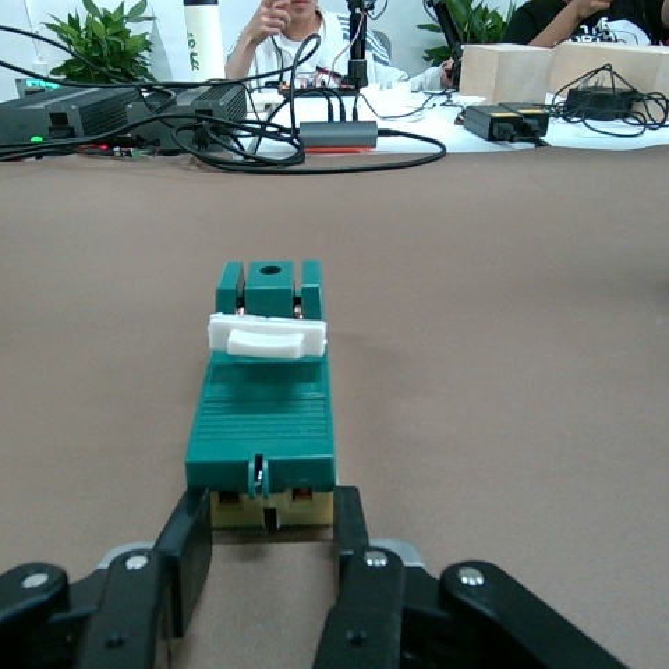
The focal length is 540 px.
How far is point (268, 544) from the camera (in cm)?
16.0
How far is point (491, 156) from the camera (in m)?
0.591
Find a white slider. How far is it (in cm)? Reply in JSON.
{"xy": [237, 335], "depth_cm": 17.2}
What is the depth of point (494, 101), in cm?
96.3
